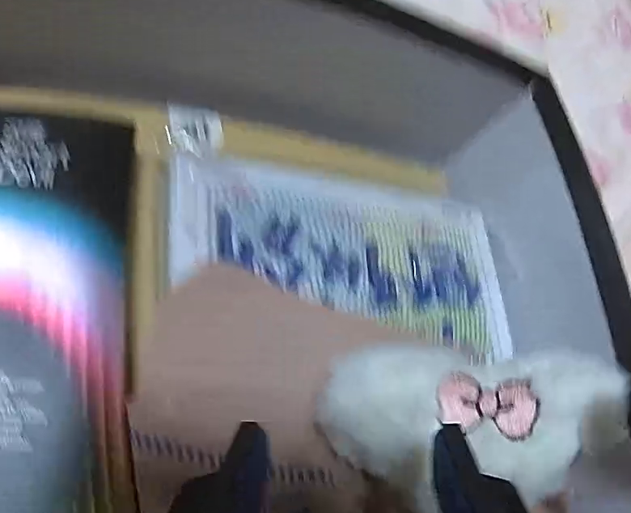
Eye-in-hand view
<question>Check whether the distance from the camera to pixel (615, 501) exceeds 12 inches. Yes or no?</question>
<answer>no</answer>
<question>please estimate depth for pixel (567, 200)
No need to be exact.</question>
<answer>8 inches</answer>
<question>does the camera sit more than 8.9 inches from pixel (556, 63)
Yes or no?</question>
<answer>yes</answer>
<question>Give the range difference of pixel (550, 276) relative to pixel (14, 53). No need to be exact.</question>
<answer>2 inches</answer>
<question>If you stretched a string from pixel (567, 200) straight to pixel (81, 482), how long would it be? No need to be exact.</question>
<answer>9 inches</answer>
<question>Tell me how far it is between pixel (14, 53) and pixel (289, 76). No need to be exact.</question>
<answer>5 inches</answer>
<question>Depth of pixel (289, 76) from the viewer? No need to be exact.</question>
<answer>9 inches</answer>
